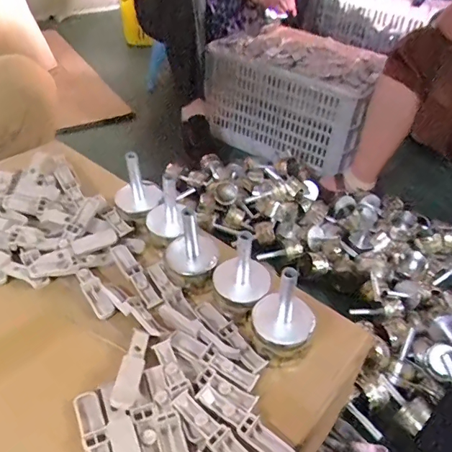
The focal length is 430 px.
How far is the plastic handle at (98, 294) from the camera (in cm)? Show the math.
Edges: (81, 269), (108, 318)
True size ~ 6.4 cm
Size in the image = sqrt((108 - 81)**2 + (318 - 269)**2) = 56 px
Distance = focal length * true size / size in the image = 430 * 6.4 / 56 = 49.1 cm
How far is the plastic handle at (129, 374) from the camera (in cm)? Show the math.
Edges: (144, 332), (118, 410)
True size ~ 7.8 cm
Size in the image = sqrt((144 - 118)**2 + (410 - 332)**2) = 82 px
Distance = focal length * true size / size in the image = 430 * 7.8 / 82 = 40.9 cm
